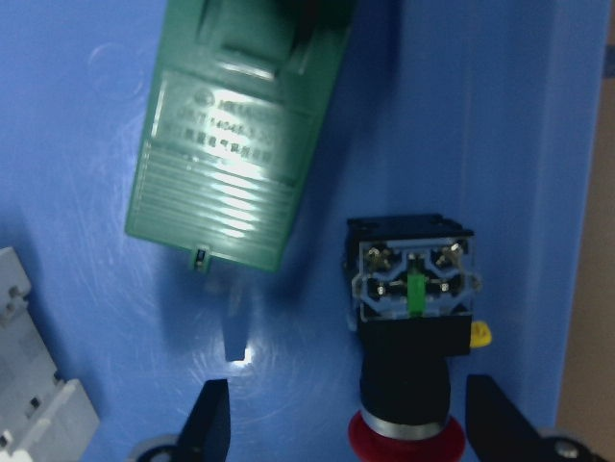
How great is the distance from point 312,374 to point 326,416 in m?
0.019

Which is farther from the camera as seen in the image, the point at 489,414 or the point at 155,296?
the point at 155,296

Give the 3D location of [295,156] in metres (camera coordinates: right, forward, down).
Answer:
(-0.004, 0.114, -0.019)

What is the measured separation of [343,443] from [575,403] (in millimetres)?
95

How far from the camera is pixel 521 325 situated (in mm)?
151

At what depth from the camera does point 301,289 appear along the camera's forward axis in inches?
6.20

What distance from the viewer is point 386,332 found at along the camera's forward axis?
5.22 inches

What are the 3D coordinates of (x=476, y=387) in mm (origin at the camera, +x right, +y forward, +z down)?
(53, 143, 49)

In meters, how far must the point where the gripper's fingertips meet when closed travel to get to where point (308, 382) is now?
0.015

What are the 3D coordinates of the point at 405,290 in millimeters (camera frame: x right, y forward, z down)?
(28, 130, 17)

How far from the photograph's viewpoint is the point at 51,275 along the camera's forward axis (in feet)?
0.492

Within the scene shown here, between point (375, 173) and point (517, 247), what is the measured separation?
51 millimetres

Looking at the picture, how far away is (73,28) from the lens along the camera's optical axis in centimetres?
12.9

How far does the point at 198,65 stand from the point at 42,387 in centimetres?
12.0

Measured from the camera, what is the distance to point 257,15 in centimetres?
10.2

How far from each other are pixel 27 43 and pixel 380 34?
10.4 centimetres

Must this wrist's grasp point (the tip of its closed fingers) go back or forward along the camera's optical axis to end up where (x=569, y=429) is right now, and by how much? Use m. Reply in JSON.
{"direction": "forward", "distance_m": 0.023}

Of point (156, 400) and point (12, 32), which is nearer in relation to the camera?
point (12, 32)

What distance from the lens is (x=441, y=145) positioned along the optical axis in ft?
0.473

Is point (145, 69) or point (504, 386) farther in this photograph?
point (504, 386)

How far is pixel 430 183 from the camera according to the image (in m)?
0.148

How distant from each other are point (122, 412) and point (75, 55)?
0.410ft

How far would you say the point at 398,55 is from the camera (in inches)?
5.35

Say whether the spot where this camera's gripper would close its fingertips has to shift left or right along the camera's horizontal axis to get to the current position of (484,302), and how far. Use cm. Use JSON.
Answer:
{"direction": "right", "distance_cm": 4.7}

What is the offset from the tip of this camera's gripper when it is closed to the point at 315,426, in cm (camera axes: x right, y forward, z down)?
(-1.0, 1.4, 1.8)
